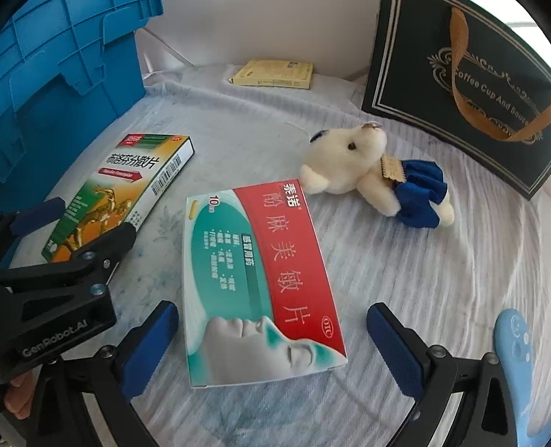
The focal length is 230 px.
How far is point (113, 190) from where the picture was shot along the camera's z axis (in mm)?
134

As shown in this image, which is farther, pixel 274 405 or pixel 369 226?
pixel 369 226

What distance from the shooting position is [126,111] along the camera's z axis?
0.250m

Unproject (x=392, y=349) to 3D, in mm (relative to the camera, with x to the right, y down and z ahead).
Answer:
(50, 52, 75)

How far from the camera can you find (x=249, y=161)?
0.554 ft

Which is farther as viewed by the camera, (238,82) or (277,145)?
(238,82)

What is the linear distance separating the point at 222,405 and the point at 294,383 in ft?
0.125

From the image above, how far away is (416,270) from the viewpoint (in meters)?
0.119

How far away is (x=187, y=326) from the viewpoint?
0.089 m

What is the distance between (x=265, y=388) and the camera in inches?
3.48

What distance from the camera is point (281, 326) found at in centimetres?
8.8

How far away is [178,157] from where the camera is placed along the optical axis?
0.158 meters

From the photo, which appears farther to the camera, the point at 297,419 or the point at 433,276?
the point at 433,276

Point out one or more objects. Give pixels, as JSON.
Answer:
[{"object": "black gift bag", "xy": [466, 80]}]

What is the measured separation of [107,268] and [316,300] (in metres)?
0.105

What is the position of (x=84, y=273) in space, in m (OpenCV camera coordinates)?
(-0.085, 0.021, 0.073)

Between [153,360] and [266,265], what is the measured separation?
68mm

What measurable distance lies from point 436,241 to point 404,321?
0.064 metres
